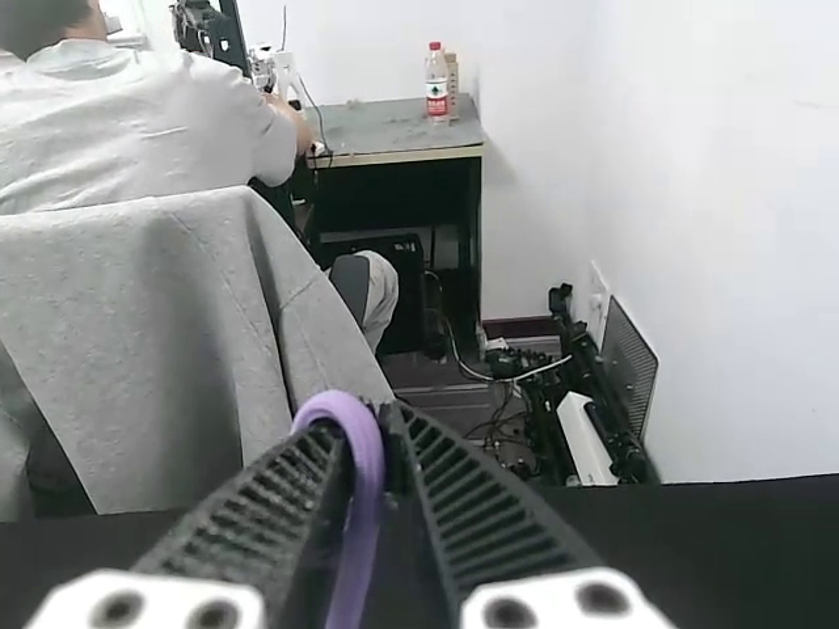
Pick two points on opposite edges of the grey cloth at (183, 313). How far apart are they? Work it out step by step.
True size ~ 30.8 cm
Opposite edges: (32, 393), (305, 250)
Size in the image = sqrt((305 - 32)**2 + (393 - 250)**2) = 308 px
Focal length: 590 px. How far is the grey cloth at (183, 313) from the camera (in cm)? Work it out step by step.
Distance from the camera = focal length * true size / size in the image = 590 * 30.8 / 308 = 59.0 cm
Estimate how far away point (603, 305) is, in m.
1.507
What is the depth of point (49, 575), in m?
0.477
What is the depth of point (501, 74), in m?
1.542
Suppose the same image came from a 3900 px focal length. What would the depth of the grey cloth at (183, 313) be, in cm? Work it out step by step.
Distance from the camera = focal length * true size / size in the image = 3900 * 30.8 / 308 = 390.0 cm
